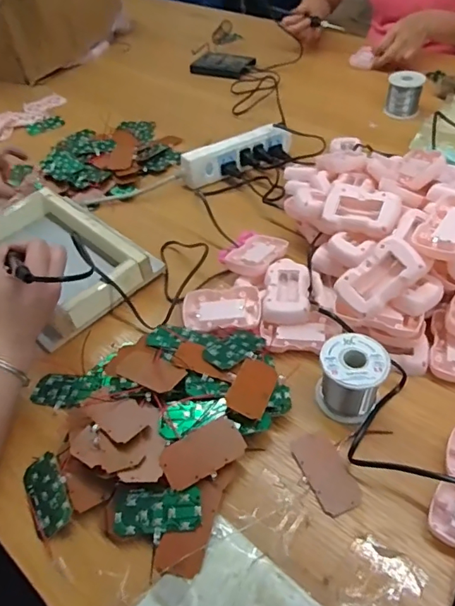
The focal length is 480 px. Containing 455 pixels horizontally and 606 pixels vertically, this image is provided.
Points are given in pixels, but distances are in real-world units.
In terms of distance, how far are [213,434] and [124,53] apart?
1063 mm

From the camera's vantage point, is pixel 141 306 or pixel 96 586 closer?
pixel 96 586

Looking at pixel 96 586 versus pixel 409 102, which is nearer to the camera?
pixel 96 586

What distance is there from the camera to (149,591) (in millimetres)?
376

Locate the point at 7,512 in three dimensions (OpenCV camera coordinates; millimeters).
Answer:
(-197, 188, 429)

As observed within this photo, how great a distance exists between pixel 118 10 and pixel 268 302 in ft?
3.417

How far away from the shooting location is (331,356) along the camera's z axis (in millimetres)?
444

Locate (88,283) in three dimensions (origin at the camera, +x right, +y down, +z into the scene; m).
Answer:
(-0.160, -0.023, 0.555)

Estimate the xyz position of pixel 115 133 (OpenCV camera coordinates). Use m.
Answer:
(-0.204, -0.310, 0.876)

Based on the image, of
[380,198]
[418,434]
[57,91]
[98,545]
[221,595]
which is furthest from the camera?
[57,91]

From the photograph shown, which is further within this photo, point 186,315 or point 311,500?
point 186,315

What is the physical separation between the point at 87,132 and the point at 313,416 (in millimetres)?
700

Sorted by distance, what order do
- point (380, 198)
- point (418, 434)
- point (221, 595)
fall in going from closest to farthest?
point (221, 595) < point (418, 434) < point (380, 198)

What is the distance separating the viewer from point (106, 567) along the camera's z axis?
0.393 m

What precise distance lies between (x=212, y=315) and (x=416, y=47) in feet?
2.568

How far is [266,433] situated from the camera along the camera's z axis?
0.467m

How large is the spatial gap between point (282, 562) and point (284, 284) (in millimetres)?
294

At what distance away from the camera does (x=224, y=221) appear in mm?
688

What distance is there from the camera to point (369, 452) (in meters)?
0.440

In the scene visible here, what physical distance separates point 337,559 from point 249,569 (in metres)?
0.071

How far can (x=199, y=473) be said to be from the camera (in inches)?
16.37

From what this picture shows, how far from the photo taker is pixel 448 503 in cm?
40.1

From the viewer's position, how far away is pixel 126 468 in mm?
413
